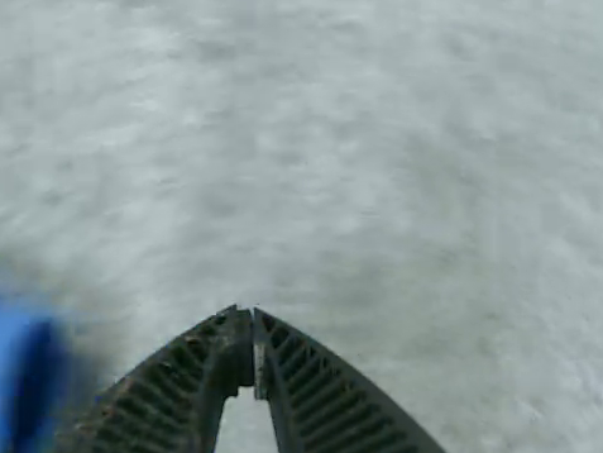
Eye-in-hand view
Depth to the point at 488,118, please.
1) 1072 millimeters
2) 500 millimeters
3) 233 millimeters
3)
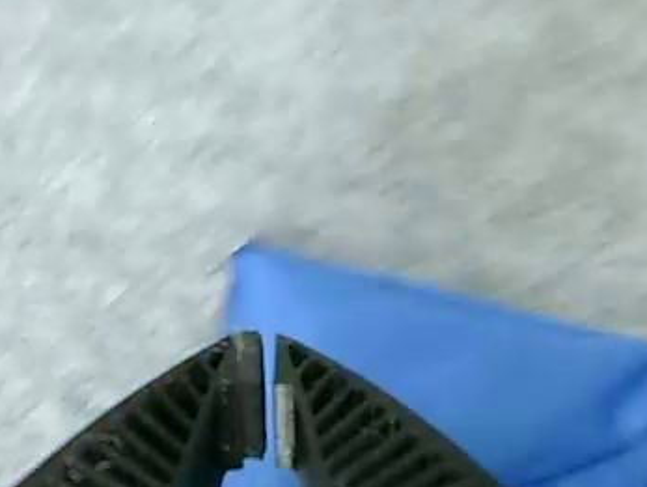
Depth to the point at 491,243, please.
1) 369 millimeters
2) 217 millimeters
2)
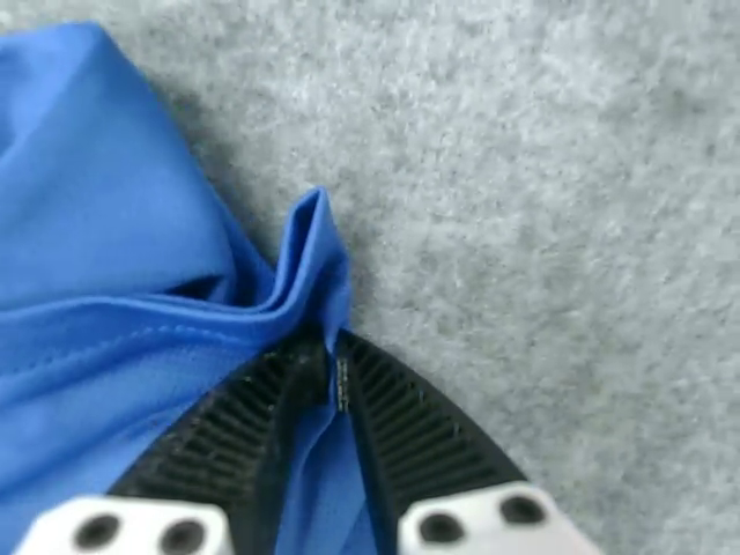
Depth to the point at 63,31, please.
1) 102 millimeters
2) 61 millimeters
1)
